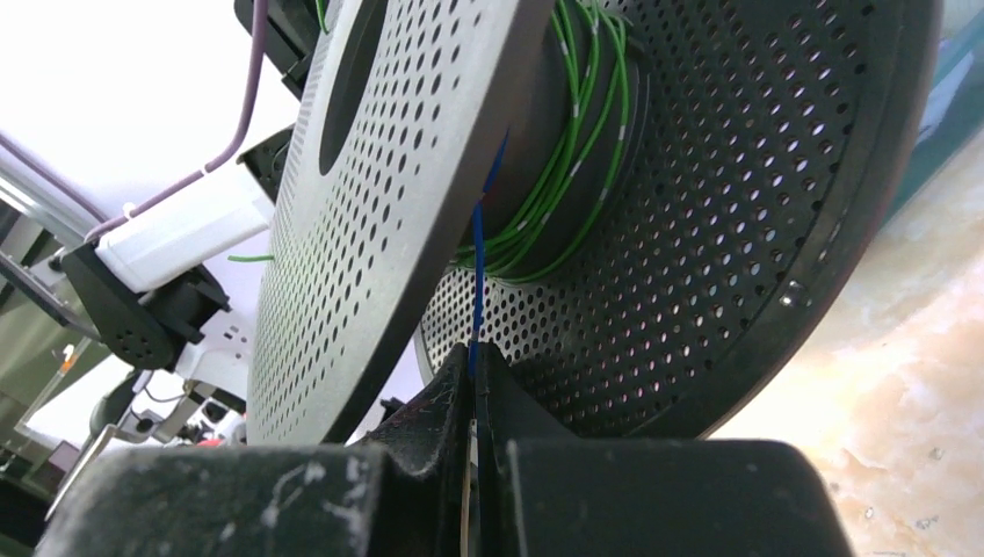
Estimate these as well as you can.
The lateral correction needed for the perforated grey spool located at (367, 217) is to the left.
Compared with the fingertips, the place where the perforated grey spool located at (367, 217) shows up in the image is higher.
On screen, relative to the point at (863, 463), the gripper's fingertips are higher.
